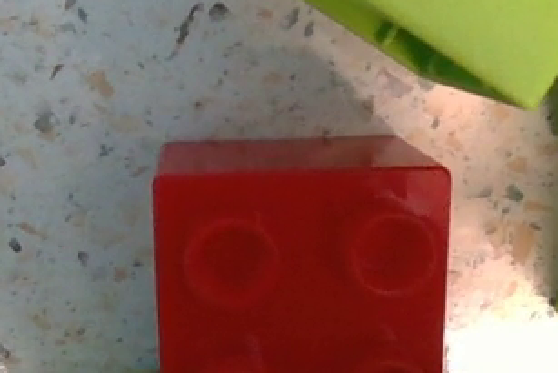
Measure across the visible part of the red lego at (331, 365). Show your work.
Physical span: about 3.1 cm
Edges: (162, 365), (442, 365)
Span in the image = 442 - 162 = 280 px
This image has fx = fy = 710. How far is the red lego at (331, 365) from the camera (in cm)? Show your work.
Distance from the camera = focal length * physical span / span in the image = 710 * 3.1 / 280 = 7.9 cm
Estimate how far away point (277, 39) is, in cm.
8.9
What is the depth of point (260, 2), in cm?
8.8
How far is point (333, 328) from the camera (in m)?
0.077
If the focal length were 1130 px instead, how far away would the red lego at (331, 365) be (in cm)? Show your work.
Distance from the camera = focal length * physical span / span in the image = 1130 * 3.1 / 280 = 12.5 cm
